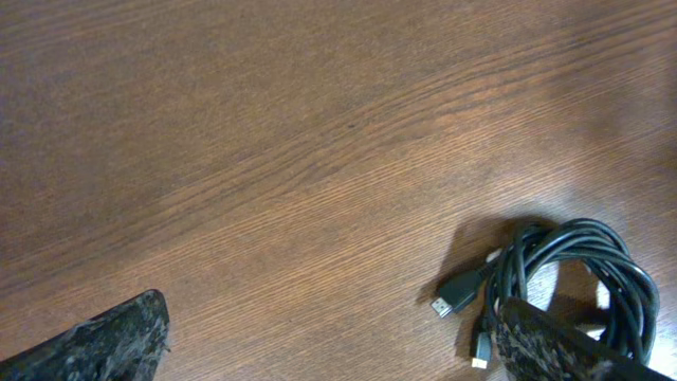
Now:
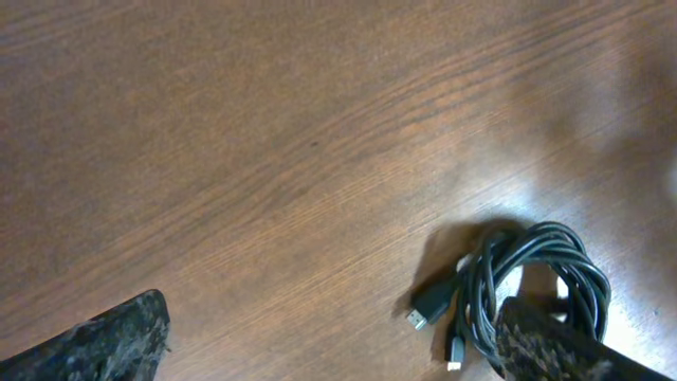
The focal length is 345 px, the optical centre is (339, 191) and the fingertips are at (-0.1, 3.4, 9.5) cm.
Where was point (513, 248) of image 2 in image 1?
[546, 240]
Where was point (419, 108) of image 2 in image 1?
[455, 100]
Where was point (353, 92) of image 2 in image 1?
[392, 81]
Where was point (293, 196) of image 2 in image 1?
[327, 172]
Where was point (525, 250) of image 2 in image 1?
[559, 243]
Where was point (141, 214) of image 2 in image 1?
[188, 175]
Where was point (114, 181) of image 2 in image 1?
[168, 143]
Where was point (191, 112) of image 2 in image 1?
[242, 89]
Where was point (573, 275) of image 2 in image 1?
[614, 276]
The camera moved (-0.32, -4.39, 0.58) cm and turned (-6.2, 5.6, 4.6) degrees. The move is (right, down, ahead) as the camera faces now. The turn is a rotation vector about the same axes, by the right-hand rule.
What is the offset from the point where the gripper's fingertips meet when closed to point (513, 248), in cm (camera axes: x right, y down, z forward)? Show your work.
In image 1: (546, 240)
Lens distortion: small
Corrected for the turn = (546, 240) rotated by (6.2, -5.6, -4.6) degrees = (503, 186)
Shift in y = 186 - 248 = -62 px
Pixels from centre = 186 - 191 = -5 px
Depth = (focal length · move down - pixels from centre · move ahead) / shift = (345 · (-4.39) - (-5) · 0.58) / (-62) = (-1514.55 - (-2.9)) / (-62) = -1511.65 / (-62) = 24.4 cm
Right of the camera = (x - centre x) · depth / focal length = (513 - 339) · 24.4 / 345 = 12.3 cm
Down from the camera = (y - centre y) · depth / focal length = (248 - 191) · 24.4 / 345 = 4.0 cm
From the fingertips = (right, down, depth) - fingertips = (12.3, 4.0, 24.4) - (-0.1, 3.4, 9.5) = (12.4, 0.6, 14.9) cm
Between the fingers? no
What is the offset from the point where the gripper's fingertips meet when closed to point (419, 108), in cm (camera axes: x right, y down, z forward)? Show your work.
In image 1: (455, 100)
Lens distortion: small
Corrected for the turn = (455, 100) rotated by (6.2, -5.6, -4.6) degrees = (413, 54)
Shift in y = 54 - 108 = -54 px
Pixels from centre = 54 - 191 = -137 px
Depth = (focal length · move down - pixels from centre · move ahead) / shift = (345 · (-4.39) - (-137) · 0.58) / (-54) = (-1514.55 - (-79.46)) / (-54) = -1435.09 / (-54) = 26.6 cm
Right of the camera = (x - centre x) · depth / focal length = (419 - 339) · 26.6 / 345 = 6.2 cm
Down from the camera = (y - centre y) · depth / focal length = (108 - 191) · 26.6 / 345 = -6.4 cm
From the fingertips = (right, down, depth) - fingertips = (6.2, -6.4, 26.6) - (-0.1, 3.4, 9.5) = (6.3, -9.8, 17.1) cm
Between the fingers? no
